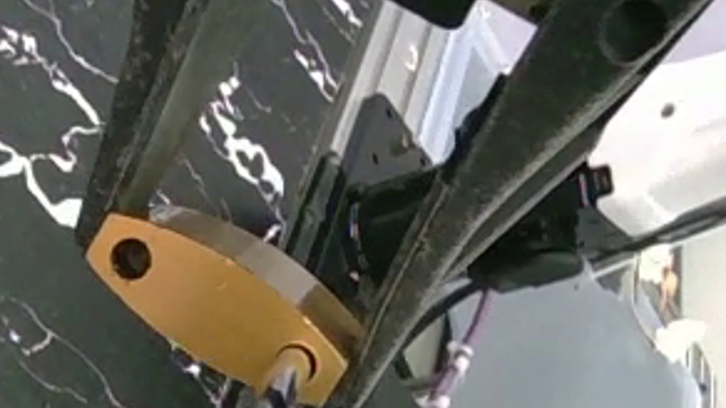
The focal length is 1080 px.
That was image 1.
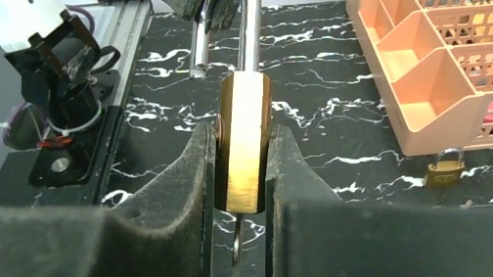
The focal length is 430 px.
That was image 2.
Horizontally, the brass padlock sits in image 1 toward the left.
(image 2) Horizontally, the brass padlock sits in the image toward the right.
